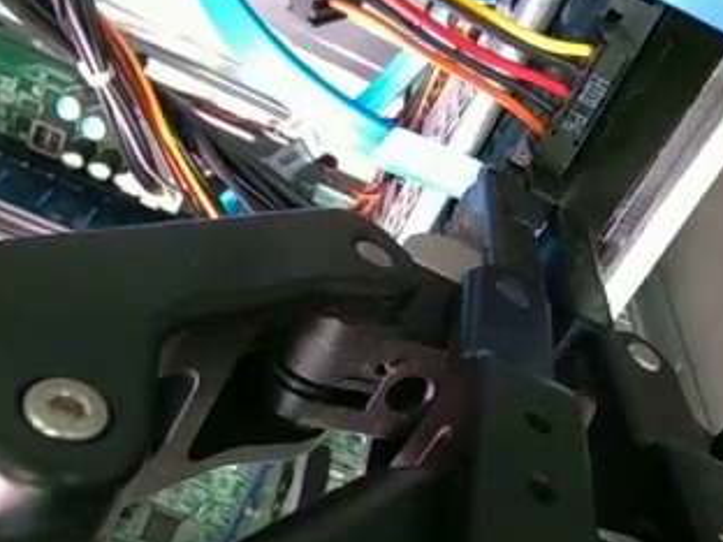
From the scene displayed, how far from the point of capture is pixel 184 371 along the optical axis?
0.308ft

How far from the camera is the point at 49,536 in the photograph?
0.070 m

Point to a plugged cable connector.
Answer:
(589, 98)

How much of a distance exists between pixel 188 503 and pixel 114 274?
32.9 cm

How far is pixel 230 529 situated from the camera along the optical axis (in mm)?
398

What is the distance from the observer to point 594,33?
0.491 feet

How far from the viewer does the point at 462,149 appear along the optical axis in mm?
167

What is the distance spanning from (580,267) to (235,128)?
20.2cm

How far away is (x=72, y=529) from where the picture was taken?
7.1 centimetres

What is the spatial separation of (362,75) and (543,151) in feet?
0.528

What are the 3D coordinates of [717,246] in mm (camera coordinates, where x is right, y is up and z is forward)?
(109, 7, 271)

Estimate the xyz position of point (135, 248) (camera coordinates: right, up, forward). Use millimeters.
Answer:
(-23, 2, 96)

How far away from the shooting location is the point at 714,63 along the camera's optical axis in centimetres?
14.9

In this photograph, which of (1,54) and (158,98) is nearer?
(158,98)

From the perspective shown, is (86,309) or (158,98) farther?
(158,98)

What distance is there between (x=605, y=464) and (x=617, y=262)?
6.7 cm

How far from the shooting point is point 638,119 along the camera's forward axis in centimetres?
15.5

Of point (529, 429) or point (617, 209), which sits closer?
point (529, 429)
